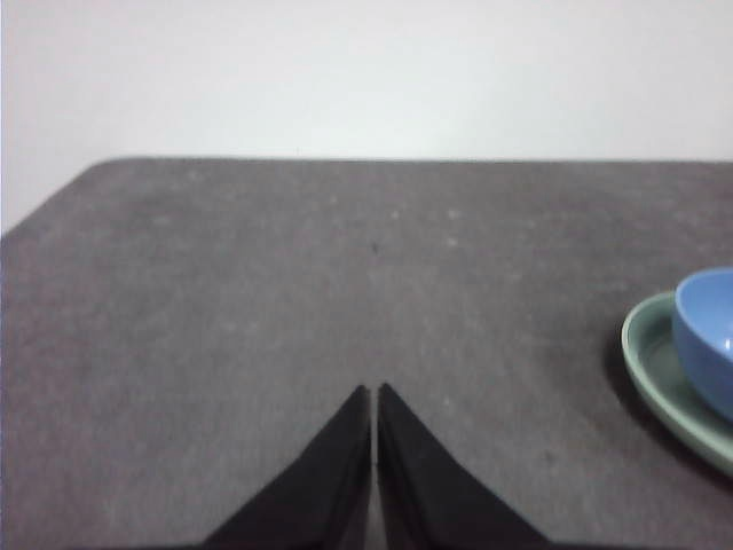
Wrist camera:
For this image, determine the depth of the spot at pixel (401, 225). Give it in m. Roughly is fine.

The camera is separated from the spot at pixel (401, 225) by 0.53 metres.

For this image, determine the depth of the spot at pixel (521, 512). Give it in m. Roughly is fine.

The camera is separated from the spot at pixel (521, 512) by 0.25 metres.

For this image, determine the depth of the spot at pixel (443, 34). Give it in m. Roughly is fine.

The camera is separated from the spot at pixel (443, 34) by 0.64 metres.

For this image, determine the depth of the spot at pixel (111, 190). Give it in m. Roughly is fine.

The camera is separated from the spot at pixel (111, 190) by 0.58 metres.

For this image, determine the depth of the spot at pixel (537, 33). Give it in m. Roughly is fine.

The camera is separated from the spot at pixel (537, 33) by 0.65 metres.

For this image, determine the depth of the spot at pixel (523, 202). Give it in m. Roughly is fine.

The camera is separated from the spot at pixel (523, 202) by 0.60 metres.

